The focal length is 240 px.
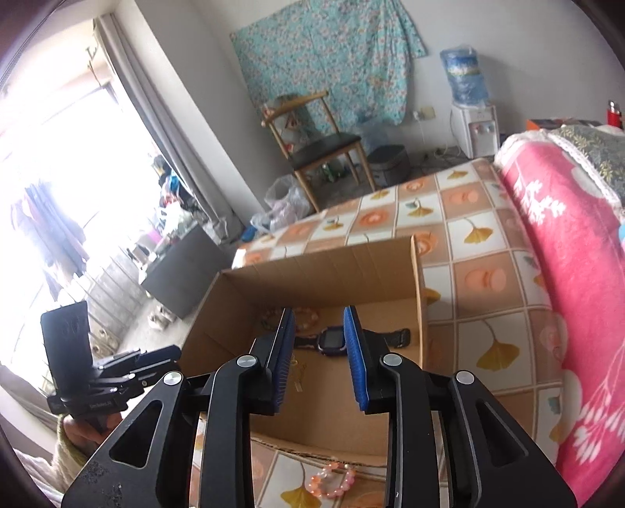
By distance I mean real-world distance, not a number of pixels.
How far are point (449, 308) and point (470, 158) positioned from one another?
1.497 meters

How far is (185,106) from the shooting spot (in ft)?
3.790

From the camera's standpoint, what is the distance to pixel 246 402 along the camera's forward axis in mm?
65

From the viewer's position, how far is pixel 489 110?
38.24 inches

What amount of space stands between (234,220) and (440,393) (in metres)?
1.894

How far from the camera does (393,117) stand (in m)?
1.400

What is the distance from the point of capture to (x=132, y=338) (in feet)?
5.133

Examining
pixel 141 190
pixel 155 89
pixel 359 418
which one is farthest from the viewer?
pixel 141 190

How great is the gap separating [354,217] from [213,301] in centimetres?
34.1

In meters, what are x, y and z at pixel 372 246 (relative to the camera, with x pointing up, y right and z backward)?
(0.012, 0.058, -0.264)

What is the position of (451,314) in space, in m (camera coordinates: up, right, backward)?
(-0.073, 0.165, -0.264)

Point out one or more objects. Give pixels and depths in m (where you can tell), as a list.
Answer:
- watch [332, 340]: 0.302 m
- pink bead bracelet [332, 483]
- box [313, 266]: 0.309 m
- pink blanket [566, 254]

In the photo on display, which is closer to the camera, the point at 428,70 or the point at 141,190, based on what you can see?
the point at 428,70

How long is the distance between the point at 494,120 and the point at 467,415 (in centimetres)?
166.5

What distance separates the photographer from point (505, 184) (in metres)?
0.392

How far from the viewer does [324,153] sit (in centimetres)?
114.0

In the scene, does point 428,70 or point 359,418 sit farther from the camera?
point 428,70

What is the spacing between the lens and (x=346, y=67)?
1253 millimetres
